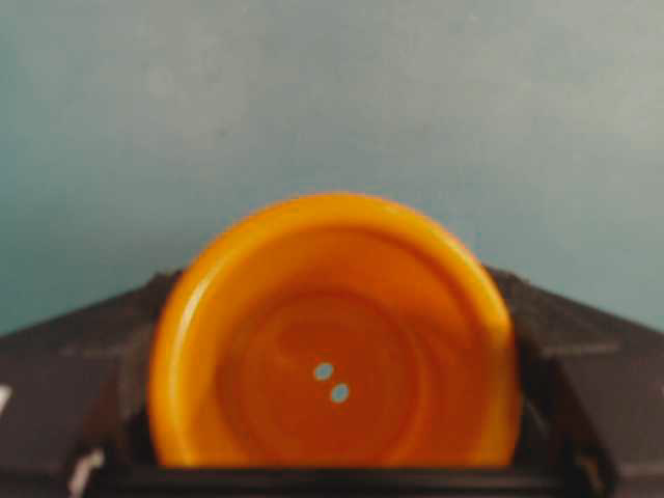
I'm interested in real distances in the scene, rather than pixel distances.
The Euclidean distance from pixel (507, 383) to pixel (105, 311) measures three inches.
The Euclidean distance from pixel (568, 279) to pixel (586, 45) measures four inches.
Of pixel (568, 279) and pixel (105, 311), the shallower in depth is pixel (105, 311).
